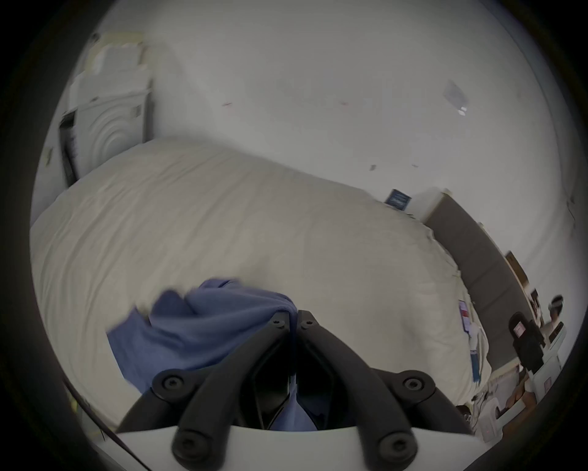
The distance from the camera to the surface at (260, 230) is 0.484 m.
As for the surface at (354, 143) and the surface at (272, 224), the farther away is the surface at (354, 143).
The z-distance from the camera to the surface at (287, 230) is 0.521 m.
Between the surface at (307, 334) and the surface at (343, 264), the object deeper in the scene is the surface at (343, 264).
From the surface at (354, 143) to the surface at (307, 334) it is 1.078 m.
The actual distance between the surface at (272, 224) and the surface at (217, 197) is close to 0.207 m.
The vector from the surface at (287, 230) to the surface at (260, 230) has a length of 0.085 m.
